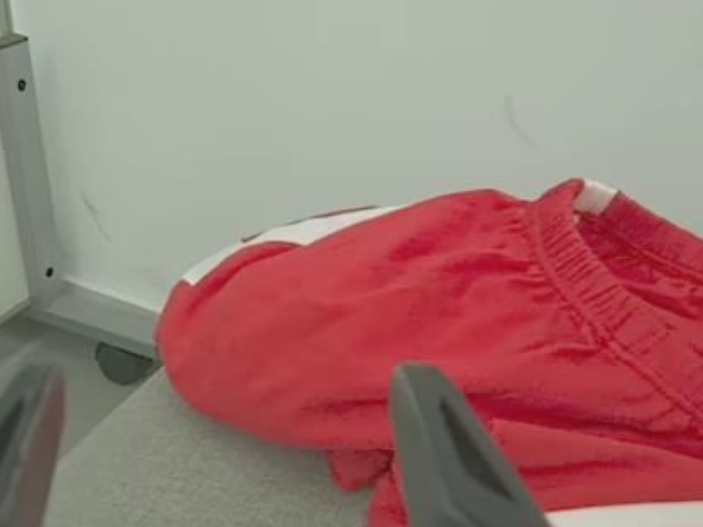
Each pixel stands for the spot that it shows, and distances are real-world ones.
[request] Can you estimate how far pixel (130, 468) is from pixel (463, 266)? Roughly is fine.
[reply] 152 mm.
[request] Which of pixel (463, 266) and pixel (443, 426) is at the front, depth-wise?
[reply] Pixel (443, 426).
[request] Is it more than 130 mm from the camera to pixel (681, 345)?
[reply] Yep.
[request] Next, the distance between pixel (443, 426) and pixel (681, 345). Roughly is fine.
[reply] 207 mm.
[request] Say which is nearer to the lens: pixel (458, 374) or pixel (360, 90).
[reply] Pixel (458, 374).
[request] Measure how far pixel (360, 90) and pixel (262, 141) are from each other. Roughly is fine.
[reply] 110 mm.
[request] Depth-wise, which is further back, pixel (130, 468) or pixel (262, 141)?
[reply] Pixel (262, 141).
